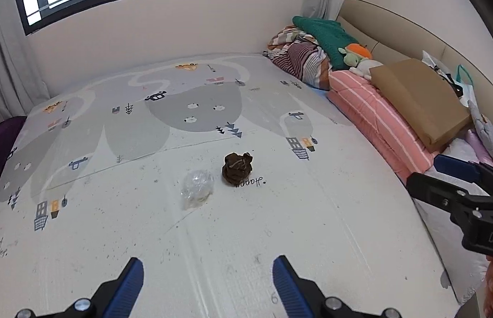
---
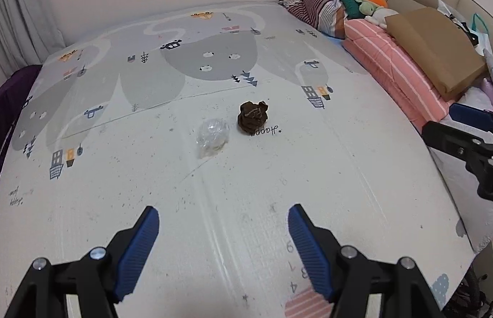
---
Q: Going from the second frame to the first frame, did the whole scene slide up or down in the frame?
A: Down
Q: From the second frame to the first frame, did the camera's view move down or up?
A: Up
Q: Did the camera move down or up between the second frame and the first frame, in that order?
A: Up
